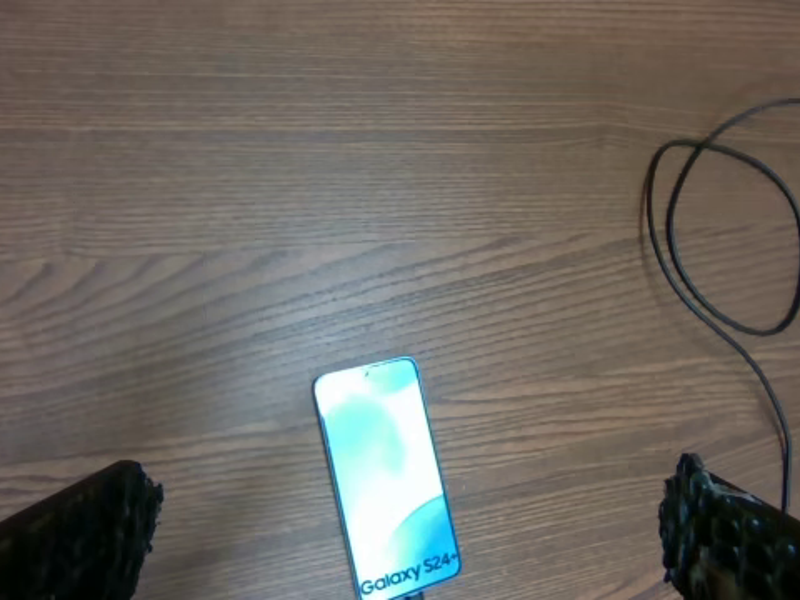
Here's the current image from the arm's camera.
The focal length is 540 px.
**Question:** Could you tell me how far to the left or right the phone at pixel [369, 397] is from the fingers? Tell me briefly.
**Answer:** Estimate: 3.3 cm to the left.

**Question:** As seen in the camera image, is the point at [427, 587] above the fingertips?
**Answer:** No.

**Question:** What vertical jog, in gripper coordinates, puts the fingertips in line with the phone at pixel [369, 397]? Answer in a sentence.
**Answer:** It's 15.6 cm down.

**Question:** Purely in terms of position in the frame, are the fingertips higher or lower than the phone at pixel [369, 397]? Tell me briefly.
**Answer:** The fingertips are lower in the frame.

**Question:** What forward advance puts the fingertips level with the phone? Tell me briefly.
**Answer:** About 24.1 cm, forward only.

